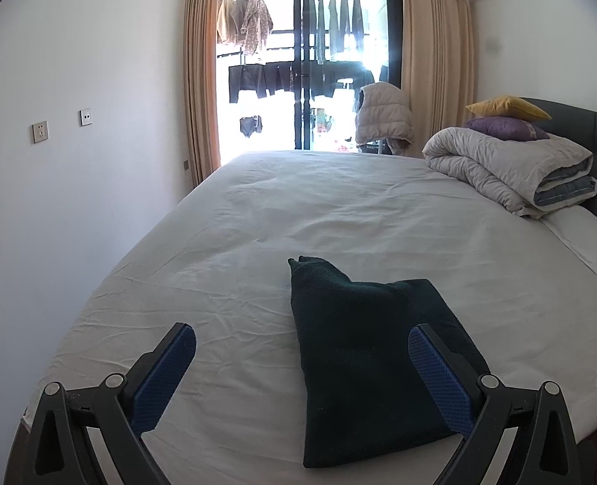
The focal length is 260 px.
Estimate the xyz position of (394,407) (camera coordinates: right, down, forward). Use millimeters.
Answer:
(113, 194, 249)

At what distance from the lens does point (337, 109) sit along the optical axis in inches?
105.96

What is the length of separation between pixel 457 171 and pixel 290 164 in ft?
2.947

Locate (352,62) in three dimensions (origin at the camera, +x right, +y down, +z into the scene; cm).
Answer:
(58.6, -200.5, 235.7)

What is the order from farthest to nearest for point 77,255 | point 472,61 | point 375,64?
point 375,64 → point 472,61 → point 77,255

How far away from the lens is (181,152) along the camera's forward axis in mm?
2269

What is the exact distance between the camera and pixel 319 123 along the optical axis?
2780mm

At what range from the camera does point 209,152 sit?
246.3cm

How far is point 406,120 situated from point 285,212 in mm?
1936

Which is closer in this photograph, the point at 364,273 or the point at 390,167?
the point at 364,273

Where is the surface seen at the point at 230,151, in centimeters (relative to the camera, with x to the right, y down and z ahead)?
(-82.8, -111.4, 298.3)

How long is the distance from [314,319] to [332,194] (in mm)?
606

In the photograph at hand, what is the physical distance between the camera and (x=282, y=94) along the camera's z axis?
268.1 centimetres

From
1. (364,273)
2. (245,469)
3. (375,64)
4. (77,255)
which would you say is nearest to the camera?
(245,469)

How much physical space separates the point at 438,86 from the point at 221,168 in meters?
2.253

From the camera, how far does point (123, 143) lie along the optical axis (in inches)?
56.25

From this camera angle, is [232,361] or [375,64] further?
[375,64]

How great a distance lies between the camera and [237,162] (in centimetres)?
132.6

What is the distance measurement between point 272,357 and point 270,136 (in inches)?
117.53

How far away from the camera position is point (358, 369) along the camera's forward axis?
297 millimetres

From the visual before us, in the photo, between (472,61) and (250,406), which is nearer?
(250,406)

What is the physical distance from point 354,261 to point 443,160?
1.169 m

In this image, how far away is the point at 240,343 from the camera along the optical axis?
0.355 meters
